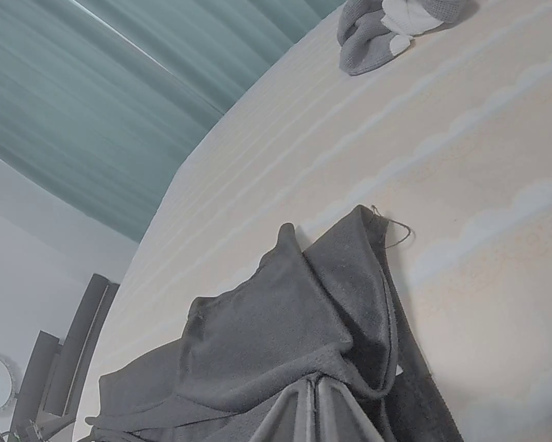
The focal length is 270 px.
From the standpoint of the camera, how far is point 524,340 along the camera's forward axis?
0.065 metres

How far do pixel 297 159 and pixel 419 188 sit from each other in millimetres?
169

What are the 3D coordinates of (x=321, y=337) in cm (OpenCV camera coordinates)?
(2.2, 5.6, 12.1)

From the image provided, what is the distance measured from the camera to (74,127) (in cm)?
165.3

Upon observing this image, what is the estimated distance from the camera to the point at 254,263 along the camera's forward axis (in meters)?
0.240

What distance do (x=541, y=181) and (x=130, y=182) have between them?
2308 millimetres

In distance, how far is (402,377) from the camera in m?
0.091

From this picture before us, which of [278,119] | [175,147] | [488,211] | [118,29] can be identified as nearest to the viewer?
[488,211]

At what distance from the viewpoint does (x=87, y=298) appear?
6.408 ft

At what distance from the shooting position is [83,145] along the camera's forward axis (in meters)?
1.758

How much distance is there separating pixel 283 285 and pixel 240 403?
7.6 cm

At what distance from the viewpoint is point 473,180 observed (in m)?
0.117

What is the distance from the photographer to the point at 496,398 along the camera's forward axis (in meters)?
0.062

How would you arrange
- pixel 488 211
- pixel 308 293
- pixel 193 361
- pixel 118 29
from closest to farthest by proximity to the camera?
1. pixel 488 211
2. pixel 308 293
3. pixel 193 361
4. pixel 118 29

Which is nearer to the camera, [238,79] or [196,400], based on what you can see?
[196,400]

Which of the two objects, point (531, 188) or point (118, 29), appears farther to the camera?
point (118, 29)

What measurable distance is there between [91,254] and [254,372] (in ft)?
8.433

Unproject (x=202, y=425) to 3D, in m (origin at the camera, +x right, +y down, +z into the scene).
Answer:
(-0.058, 0.146, 0.161)

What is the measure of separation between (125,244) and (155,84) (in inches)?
61.10

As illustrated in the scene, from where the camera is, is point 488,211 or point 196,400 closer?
point 488,211

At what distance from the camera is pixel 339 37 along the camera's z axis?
365 mm

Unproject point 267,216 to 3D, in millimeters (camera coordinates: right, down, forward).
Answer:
(-8, -4, 273)

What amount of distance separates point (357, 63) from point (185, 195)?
0.618 m
